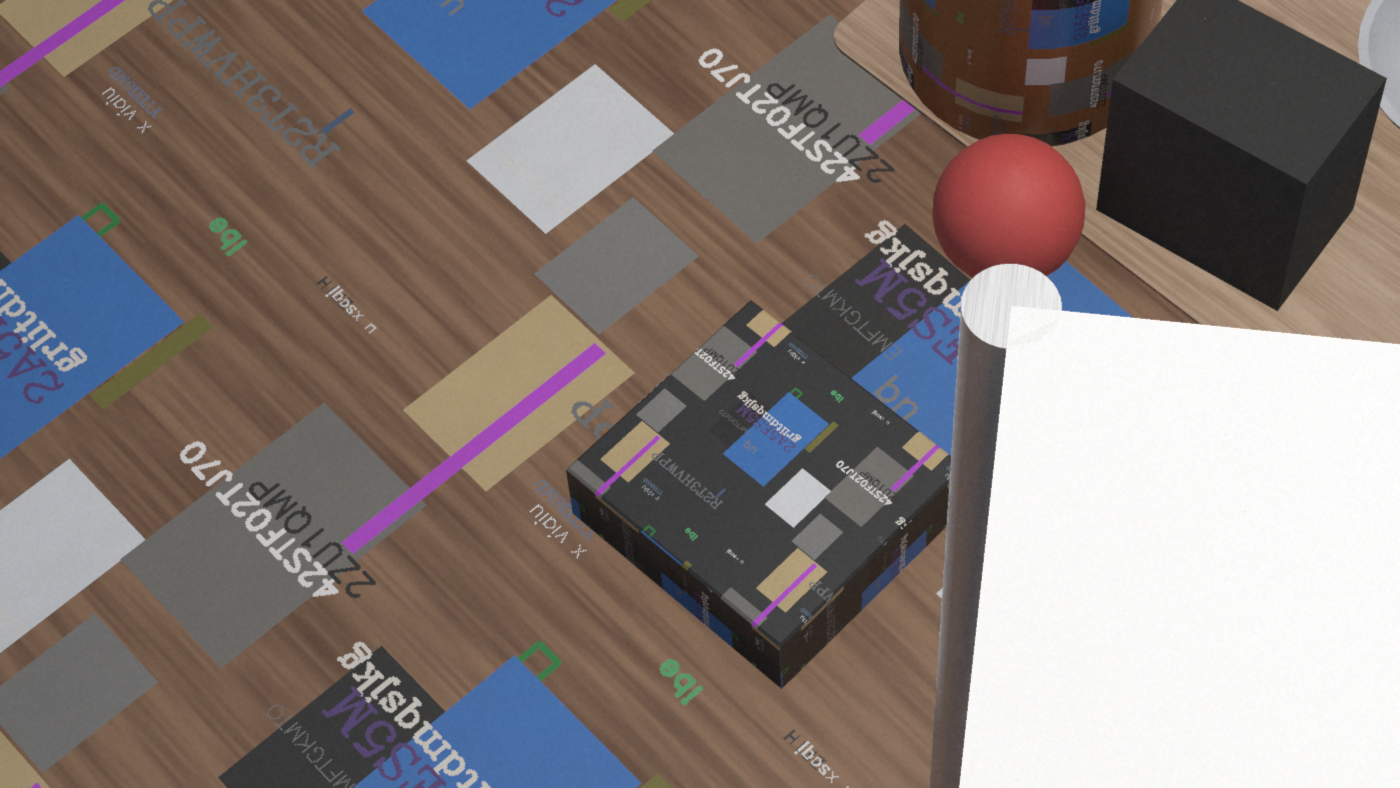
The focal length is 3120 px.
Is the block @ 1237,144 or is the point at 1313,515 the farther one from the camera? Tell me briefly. The block @ 1237,144, by depth.
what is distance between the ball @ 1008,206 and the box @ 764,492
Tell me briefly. ~11.1 cm
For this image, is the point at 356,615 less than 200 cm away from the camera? yes
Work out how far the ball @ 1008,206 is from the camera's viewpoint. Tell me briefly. 89.5 cm or so.
